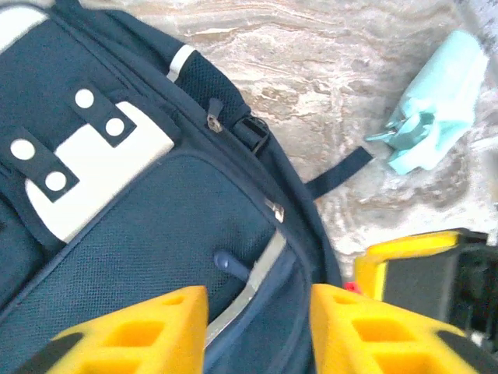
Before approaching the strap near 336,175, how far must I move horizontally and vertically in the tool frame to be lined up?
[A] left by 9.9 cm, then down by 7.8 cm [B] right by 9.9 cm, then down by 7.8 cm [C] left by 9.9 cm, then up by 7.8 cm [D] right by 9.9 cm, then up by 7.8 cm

B

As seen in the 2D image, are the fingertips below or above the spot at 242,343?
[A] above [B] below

A

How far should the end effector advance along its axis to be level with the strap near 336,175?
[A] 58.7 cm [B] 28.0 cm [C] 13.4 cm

B

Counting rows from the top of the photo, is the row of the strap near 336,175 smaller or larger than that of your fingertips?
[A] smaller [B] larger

A

